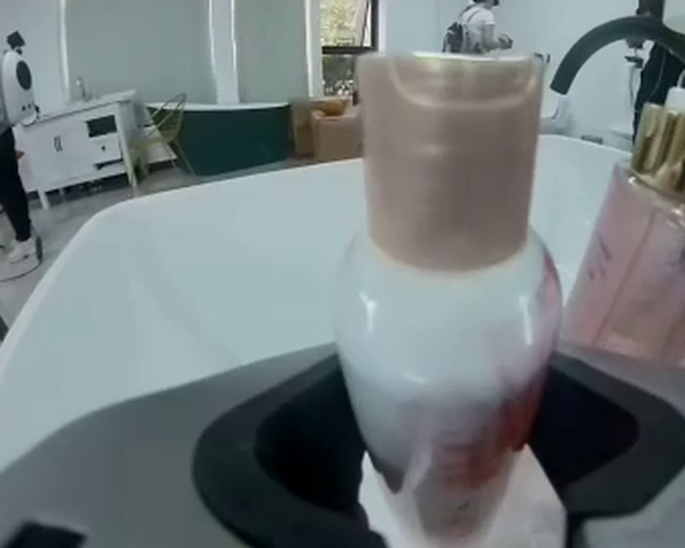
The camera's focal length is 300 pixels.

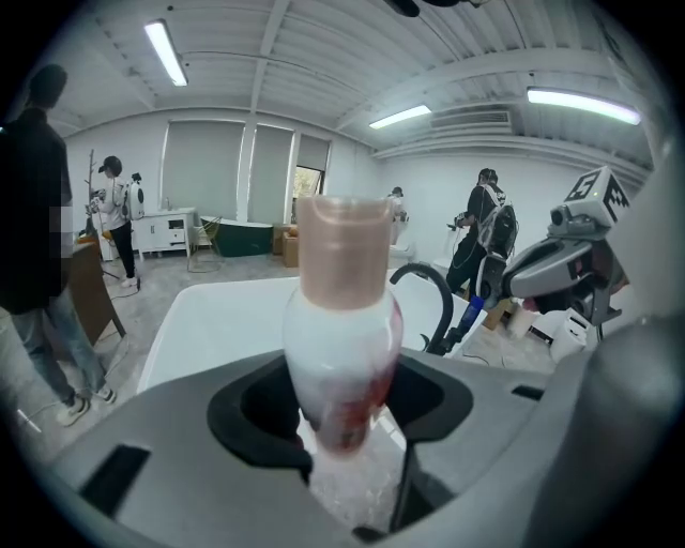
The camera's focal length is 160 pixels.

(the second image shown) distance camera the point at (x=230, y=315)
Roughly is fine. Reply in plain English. 0.7 m or so.
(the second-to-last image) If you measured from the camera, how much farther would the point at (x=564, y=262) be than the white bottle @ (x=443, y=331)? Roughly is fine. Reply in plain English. Estimated 1.0 m.
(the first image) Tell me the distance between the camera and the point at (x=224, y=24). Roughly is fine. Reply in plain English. It's about 2.6 m away.
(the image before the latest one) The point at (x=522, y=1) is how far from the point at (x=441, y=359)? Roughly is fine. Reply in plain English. It's about 4.5 m.
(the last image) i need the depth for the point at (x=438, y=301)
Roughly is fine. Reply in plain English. The depth is 1.1 m.
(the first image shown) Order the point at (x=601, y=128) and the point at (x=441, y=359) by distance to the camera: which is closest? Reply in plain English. The point at (x=441, y=359) is nearer.
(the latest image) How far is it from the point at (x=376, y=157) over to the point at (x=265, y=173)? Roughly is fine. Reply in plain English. Looks like 2.9 m.
